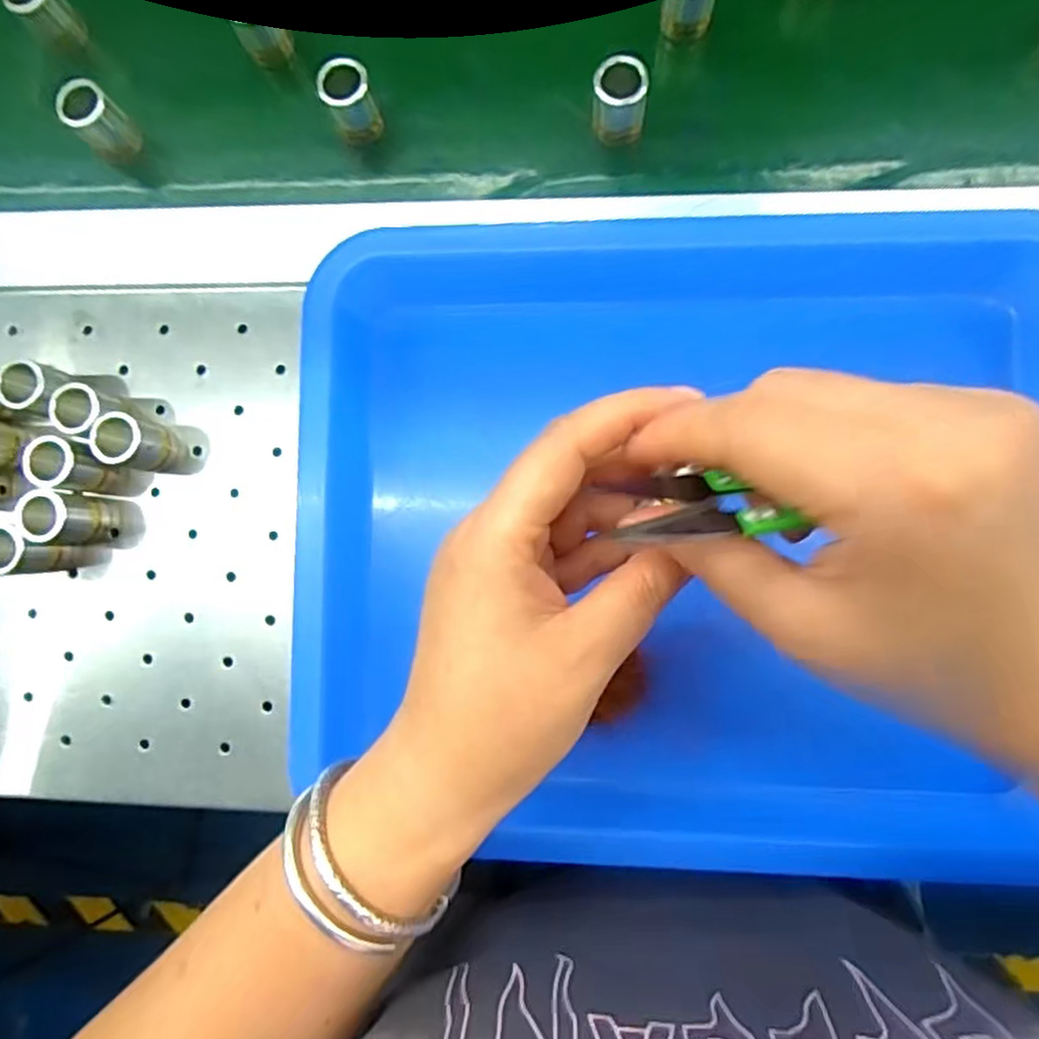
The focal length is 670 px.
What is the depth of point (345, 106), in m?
0.31
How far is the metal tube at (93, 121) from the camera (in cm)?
32.7
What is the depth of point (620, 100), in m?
0.30
